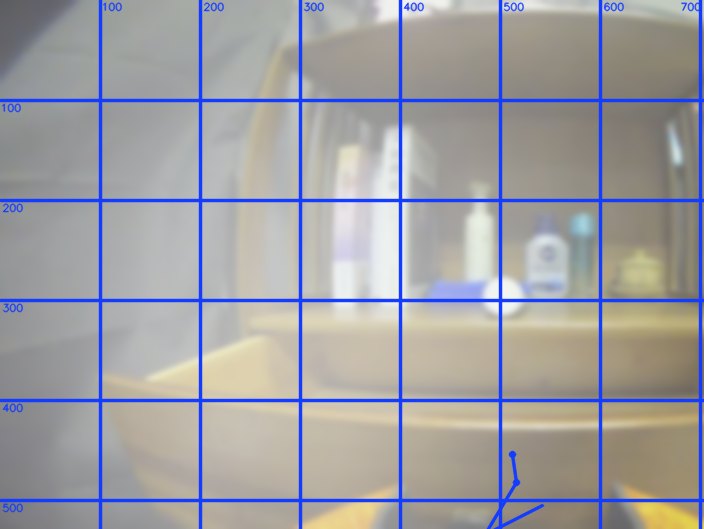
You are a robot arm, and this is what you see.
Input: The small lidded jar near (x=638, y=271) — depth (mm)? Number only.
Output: 465
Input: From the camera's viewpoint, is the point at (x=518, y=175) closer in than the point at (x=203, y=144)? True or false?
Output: true
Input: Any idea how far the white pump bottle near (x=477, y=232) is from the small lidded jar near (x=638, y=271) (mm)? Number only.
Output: 241
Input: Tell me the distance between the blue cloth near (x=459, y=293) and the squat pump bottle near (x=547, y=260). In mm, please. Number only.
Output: 137
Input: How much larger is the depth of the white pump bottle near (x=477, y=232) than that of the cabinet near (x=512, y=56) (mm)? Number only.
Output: 105
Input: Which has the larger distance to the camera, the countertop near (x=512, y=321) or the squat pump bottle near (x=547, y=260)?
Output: squat pump bottle
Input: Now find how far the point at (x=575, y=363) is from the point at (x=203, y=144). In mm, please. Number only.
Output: 1004
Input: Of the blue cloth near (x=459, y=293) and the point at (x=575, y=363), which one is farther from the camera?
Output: blue cloth near (x=459, y=293)
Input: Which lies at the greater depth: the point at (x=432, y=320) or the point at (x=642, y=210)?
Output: point at (x=642, y=210)
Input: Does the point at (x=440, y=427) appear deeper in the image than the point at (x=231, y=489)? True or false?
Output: false
